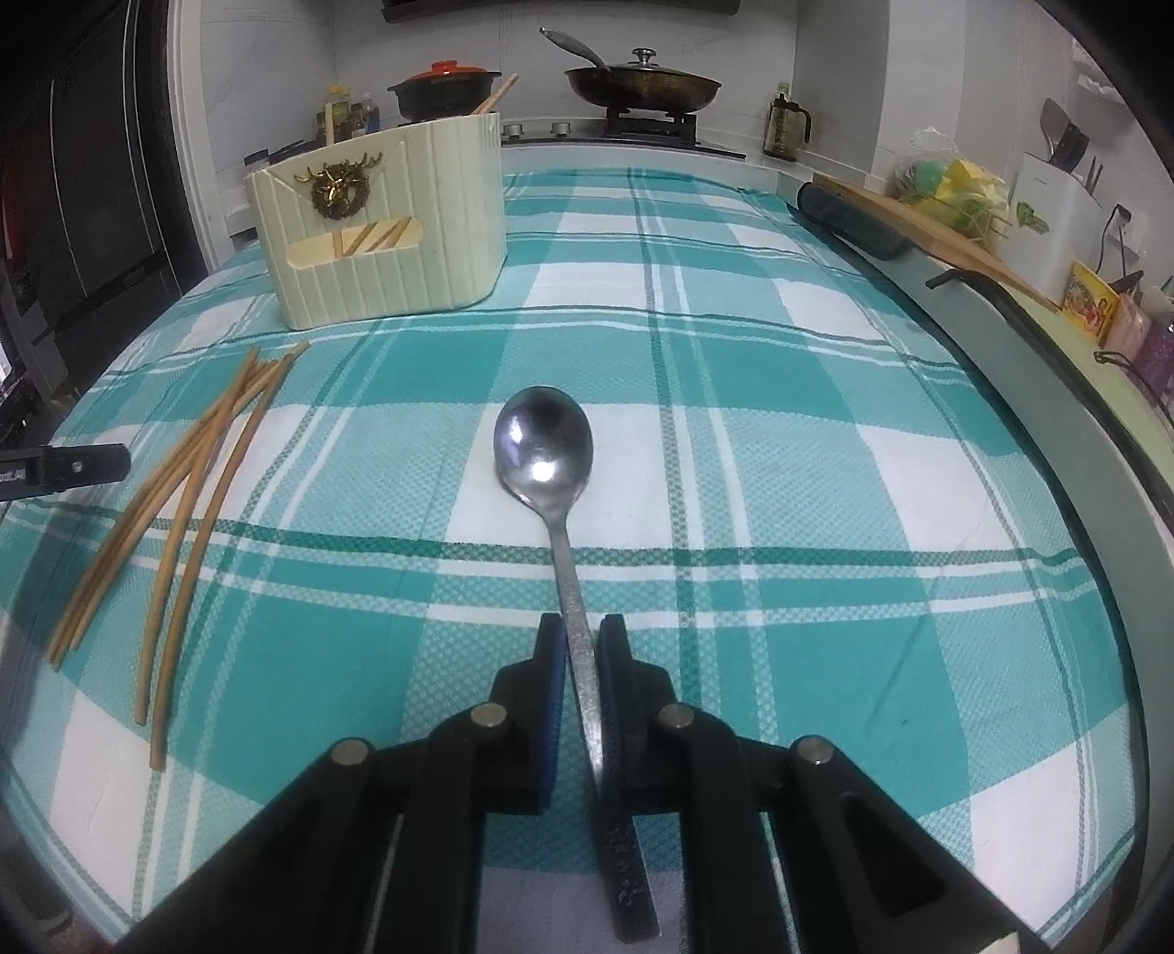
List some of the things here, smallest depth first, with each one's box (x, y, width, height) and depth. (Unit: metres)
cream utensil holder: [246, 113, 260, 216], 0.215 m
black gas stove: [502, 109, 243, 51], 0.664 m

